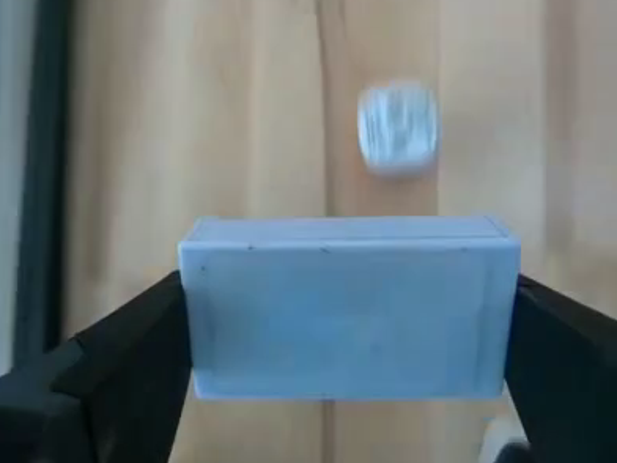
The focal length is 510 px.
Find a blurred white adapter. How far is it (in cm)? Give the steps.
Position in the image: (397, 126)
Edge pixels: (358, 129), (439, 129)
Apparent span = 439 − 358 = 81 px
Actual span ≈ 3.2 cm
Depth = focal length × actual span ÷ apparent span = 510 × 3.2 ÷ 81 = 20.1 cm
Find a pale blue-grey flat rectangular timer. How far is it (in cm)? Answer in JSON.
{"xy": [350, 309], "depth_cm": 9.3}
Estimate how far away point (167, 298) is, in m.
0.089
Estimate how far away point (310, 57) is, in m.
0.247
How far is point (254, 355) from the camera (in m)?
0.097
